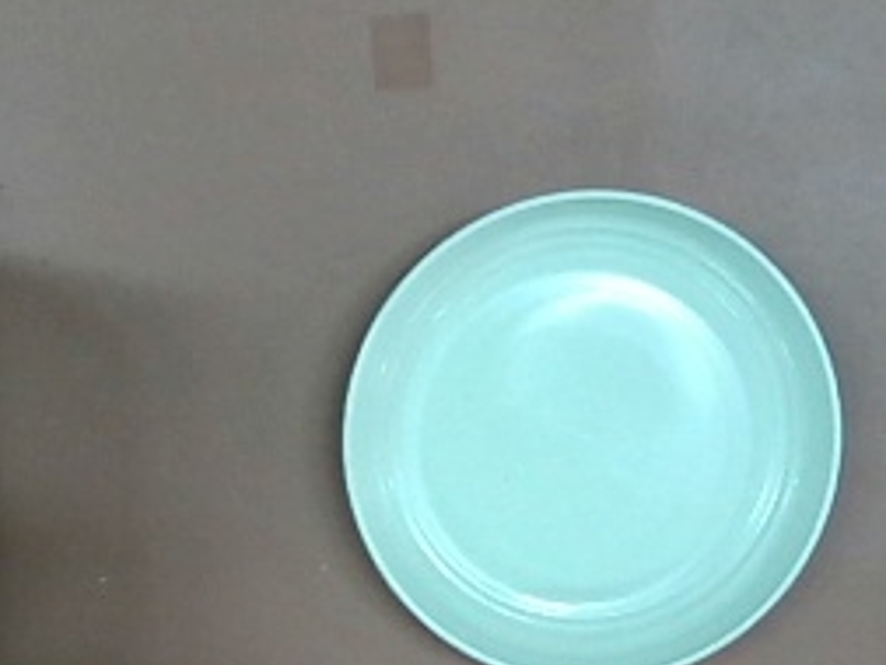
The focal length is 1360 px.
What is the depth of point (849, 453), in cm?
56.5
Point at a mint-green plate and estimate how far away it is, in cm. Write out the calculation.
Pixel: (593, 400)
Endpoints: (344, 439), (838, 439)
Apparent span = 838 - 344 = 494 px
Real span ≈ 19.9 cm
Depth = focal length · real span / apparent span = 1360 · 19.9 / 494 = 54.8 cm
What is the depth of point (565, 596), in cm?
56.3
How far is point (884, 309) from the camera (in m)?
0.559
